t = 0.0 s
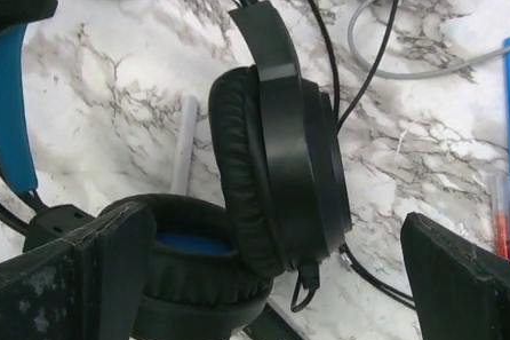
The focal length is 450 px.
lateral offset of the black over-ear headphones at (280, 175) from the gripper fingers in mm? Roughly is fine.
right by 3 mm
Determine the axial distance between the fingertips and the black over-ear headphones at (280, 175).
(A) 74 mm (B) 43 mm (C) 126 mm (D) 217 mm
(B)
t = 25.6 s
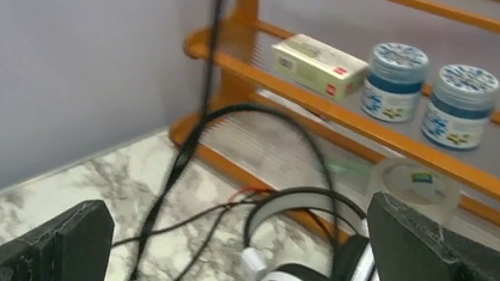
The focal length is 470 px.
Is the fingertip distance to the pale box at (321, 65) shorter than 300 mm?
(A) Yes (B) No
(B)
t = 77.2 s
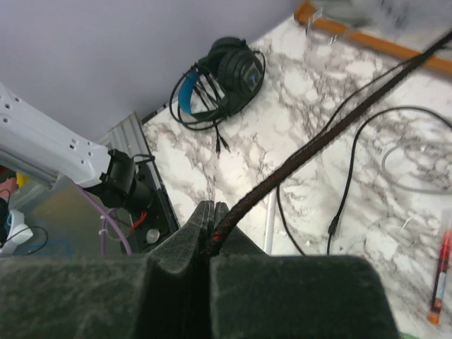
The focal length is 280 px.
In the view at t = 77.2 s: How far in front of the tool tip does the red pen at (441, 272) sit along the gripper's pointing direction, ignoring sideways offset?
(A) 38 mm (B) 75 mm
(A)
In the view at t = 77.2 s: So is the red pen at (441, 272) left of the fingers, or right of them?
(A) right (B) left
(A)
